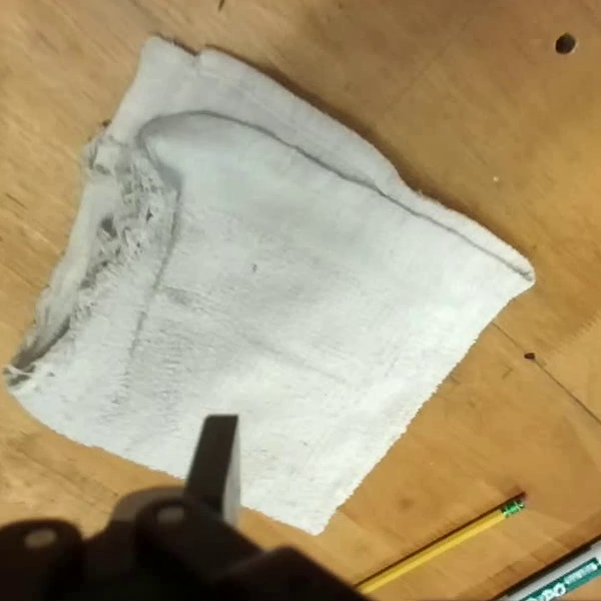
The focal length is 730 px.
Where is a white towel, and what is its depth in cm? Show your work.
Position in the image: (276, 293)
Opposite edges: (81, 203), (414, 415)
Apparent size = √((414 - 81)² + (415 - 203)²) = 395 px
True size ≈ 21.5 cm
Distance = focal length · true size / apparent size = 730 · 21.5 / 395 = 39.7 cm
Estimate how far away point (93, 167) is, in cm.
35.4
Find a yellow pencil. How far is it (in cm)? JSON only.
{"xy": [512, 507], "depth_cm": 46.2}
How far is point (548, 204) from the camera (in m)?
0.377
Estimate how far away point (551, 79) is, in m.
0.348
